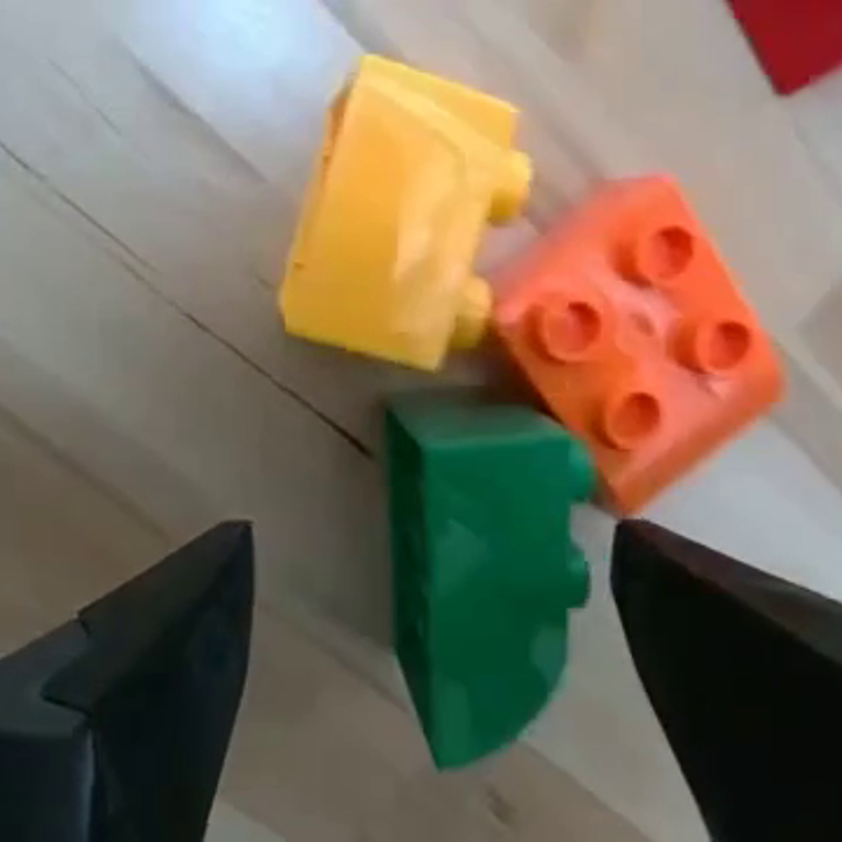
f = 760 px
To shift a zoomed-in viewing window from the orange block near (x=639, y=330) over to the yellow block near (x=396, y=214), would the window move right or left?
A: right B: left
B: left
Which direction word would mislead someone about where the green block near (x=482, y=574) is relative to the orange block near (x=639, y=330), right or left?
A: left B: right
B: right
